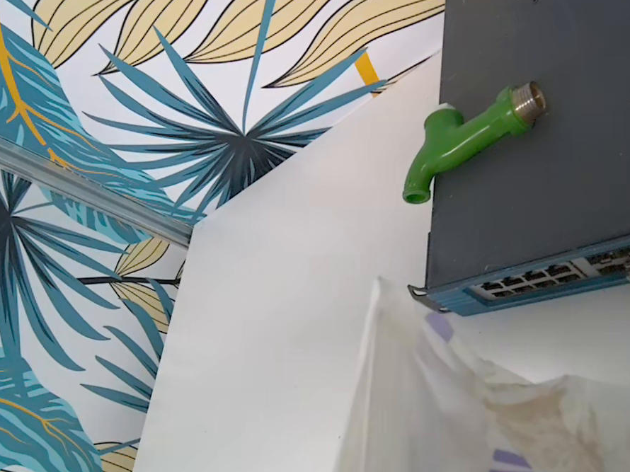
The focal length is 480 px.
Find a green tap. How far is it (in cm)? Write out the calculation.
Position in the image: (456, 139)
Edge pixels: (408, 171), (533, 83)
Apparent size = √((533 - 408)² + (171 - 83)²) = 153 px
Real size ≈ 9.5 cm
Depth = focal length · real size / apparent size = 480 · 9.5 / 153 = 29.8 cm
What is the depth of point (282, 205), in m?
0.624
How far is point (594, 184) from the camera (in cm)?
25.4
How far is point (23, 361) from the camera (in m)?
0.721
